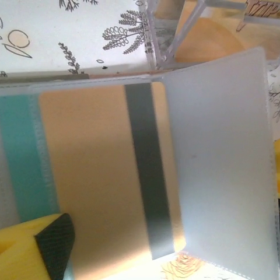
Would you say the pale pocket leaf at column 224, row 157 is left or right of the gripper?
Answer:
right
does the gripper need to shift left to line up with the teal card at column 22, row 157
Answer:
yes
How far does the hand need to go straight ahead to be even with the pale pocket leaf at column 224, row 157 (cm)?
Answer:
1.2 centimeters
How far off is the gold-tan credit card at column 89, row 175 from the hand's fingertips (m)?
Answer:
0.040 meters
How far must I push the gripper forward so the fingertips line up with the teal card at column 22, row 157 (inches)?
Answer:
0.2 inches
